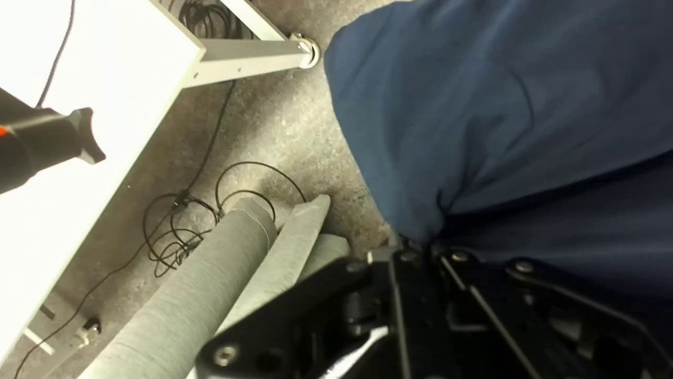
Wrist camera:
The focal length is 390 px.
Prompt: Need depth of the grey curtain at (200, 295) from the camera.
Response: 921 mm

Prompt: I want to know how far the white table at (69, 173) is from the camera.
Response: 555 mm

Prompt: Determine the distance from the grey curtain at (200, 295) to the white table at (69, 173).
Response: 461 mm

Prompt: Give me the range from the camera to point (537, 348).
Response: 78 mm

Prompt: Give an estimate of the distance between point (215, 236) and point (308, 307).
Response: 1119 mm

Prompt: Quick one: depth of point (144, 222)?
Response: 1638 mm

